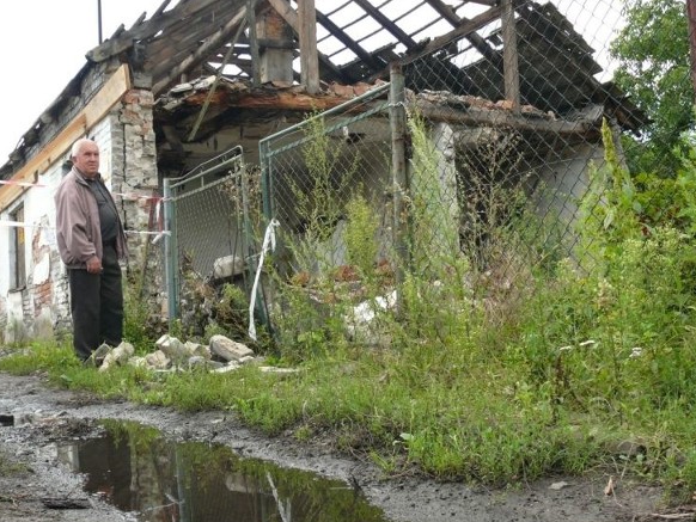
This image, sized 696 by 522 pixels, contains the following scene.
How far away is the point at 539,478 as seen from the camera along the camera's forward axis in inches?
92.0

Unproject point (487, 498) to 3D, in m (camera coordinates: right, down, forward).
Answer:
(0.42, 0.72, 2.26)

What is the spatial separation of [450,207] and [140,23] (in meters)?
6.25

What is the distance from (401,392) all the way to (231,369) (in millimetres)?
1786

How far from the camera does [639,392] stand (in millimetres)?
2627

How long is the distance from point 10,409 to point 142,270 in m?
3.79

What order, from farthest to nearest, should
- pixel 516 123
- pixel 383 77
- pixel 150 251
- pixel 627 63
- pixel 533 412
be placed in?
1. pixel 383 77
2. pixel 150 251
3. pixel 627 63
4. pixel 516 123
5. pixel 533 412

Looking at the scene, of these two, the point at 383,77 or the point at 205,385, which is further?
the point at 383,77

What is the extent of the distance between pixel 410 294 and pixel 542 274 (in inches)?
23.9

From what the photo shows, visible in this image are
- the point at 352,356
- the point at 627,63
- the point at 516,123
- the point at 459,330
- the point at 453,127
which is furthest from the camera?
the point at 627,63

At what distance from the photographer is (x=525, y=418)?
2541 millimetres

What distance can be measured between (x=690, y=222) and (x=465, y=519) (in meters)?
1.59

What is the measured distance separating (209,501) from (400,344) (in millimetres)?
1396

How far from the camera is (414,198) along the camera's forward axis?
12.5ft

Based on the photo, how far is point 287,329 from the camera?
16.0 ft

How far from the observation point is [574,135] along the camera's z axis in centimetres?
661

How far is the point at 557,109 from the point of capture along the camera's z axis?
917cm

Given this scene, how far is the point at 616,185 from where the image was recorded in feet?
9.67

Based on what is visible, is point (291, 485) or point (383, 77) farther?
point (383, 77)

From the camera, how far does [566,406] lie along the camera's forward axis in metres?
2.79

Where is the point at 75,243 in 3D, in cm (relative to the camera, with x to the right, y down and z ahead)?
(-216, -14, 587)

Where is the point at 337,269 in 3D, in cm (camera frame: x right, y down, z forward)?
(-6, 5, 419)
